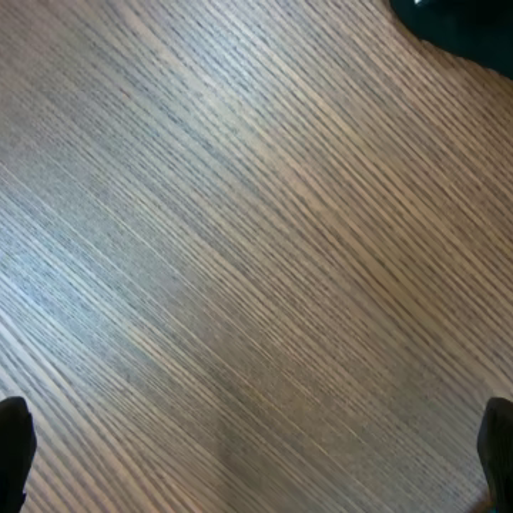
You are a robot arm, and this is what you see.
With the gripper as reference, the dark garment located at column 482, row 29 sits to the right.
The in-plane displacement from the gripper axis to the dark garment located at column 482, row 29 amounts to 7.2 centimetres to the right and 7.3 centimetres up.
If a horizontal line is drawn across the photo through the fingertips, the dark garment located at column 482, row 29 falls above it.
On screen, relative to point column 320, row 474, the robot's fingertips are higher.
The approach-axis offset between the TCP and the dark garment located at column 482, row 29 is 9.5 centimetres.
